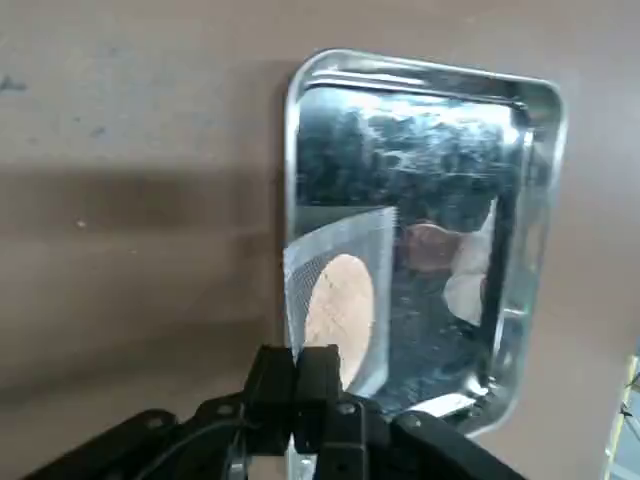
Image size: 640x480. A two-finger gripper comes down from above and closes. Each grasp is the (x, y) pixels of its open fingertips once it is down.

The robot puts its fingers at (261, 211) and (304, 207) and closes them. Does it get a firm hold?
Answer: Yes

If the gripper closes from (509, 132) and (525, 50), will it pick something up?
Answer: Yes

